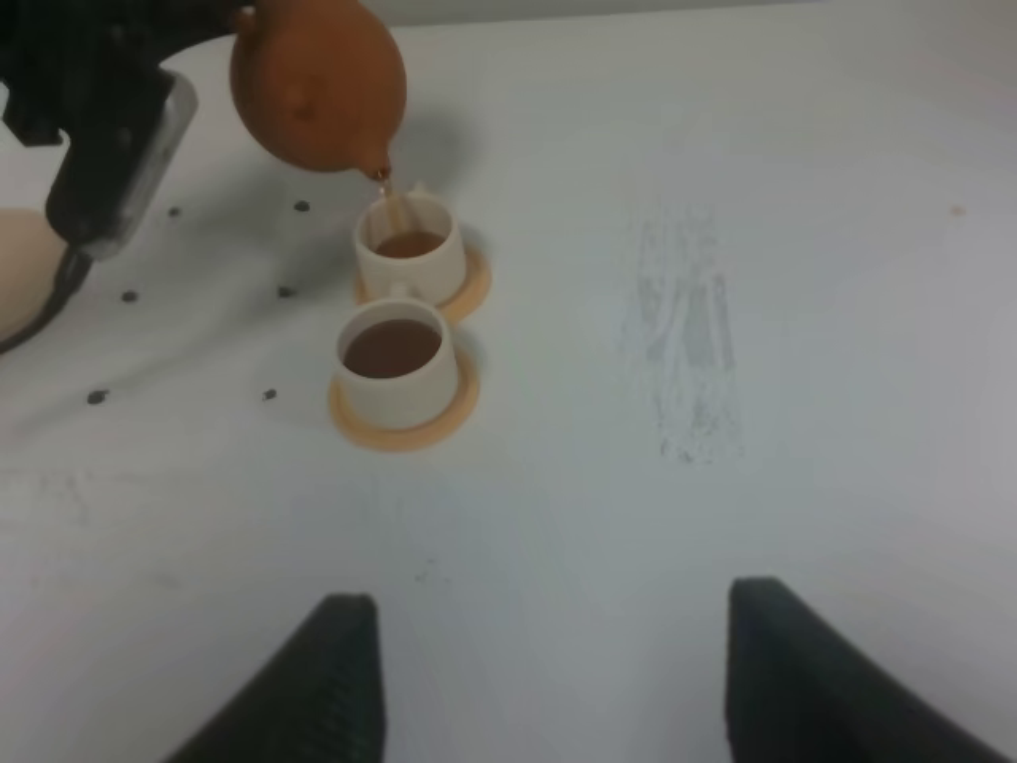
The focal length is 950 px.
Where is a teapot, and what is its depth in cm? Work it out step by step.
Pixel: (320, 83)
Edge pixels: (231, 89), (406, 89)
Apparent size = 406 − 231 = 175 px
Physical size ≈ 7.3 cm
Distance = focal length × physical size ÷ apparent size = 950 × 7.3 ÷ 175 = 39.6 cm
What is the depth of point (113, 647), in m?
0.396
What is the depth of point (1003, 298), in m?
0.474
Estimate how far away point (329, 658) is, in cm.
9.8
